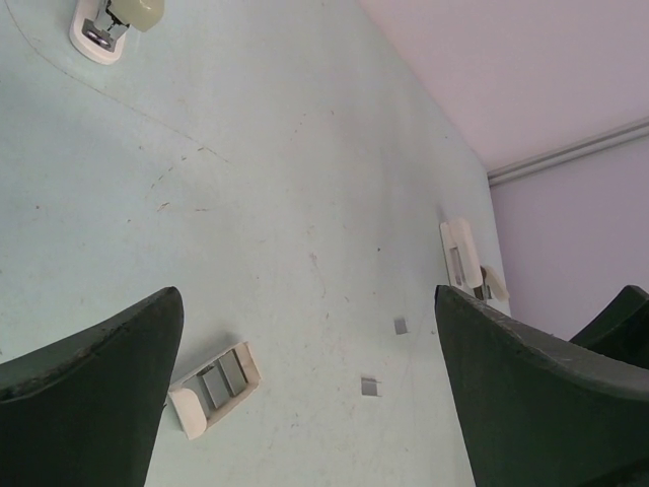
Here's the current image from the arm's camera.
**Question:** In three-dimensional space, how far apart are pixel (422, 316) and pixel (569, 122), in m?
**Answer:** 0.582

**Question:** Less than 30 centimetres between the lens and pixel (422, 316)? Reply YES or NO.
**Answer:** NO.

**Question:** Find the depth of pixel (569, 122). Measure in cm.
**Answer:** 86.1

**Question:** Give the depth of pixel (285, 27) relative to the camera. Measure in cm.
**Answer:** 45.4

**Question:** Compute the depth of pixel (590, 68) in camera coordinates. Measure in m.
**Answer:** 0.742

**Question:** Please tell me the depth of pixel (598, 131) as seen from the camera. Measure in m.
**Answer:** 0.885

